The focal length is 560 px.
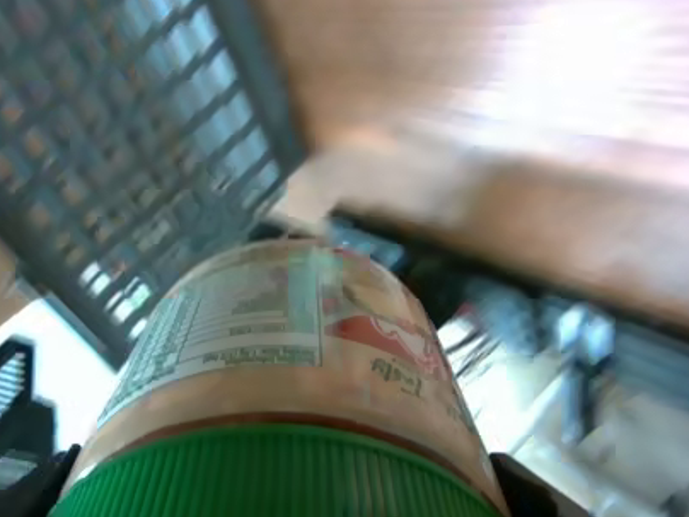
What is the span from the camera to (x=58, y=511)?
0.218ft

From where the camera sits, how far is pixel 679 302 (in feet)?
1.098

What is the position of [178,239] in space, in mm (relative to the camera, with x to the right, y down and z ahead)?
(-142, -16, 461)

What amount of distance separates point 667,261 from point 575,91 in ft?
0.356

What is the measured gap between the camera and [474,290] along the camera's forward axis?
0.433 meters

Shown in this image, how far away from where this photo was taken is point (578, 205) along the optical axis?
1.124ft

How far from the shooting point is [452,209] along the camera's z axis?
439 millimetres

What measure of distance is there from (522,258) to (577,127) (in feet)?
0.418

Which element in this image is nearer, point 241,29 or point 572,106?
point 572,106

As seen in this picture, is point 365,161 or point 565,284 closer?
point 565,284

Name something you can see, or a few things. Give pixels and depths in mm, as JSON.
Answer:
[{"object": "jar", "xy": [289, 340], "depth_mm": 83}]

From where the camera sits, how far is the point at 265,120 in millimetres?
495

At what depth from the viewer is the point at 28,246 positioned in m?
0.370

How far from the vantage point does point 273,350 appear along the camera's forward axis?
81mm

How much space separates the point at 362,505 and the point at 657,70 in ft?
0.859

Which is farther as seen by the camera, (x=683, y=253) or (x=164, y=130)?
(x=164, y=130)

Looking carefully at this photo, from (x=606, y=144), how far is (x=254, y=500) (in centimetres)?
29.4

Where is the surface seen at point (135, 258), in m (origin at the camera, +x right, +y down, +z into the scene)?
(-0.171, 0.000, 0.436)
